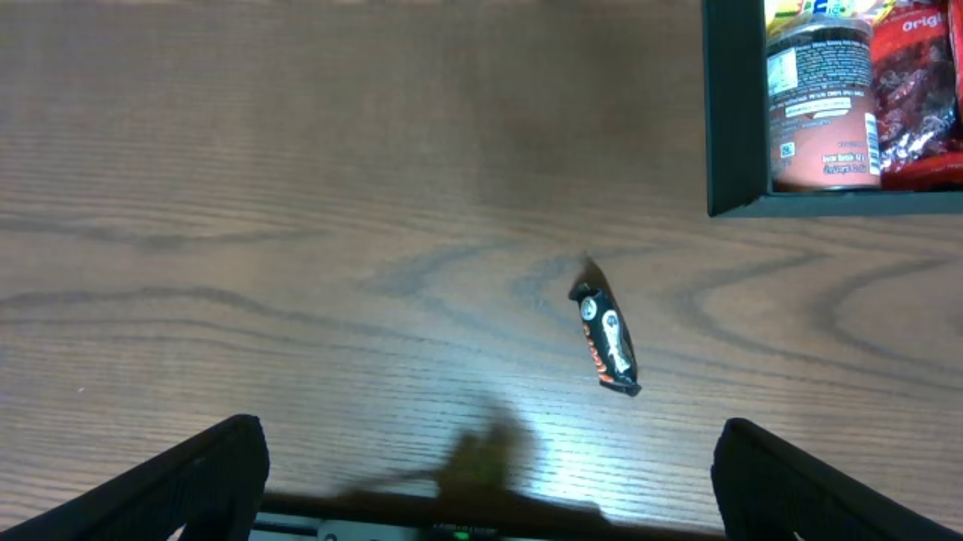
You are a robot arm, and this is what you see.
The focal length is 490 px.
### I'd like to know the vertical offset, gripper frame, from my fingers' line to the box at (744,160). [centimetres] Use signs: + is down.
-0.5

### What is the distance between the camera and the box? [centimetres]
28.7

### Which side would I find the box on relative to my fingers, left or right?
right

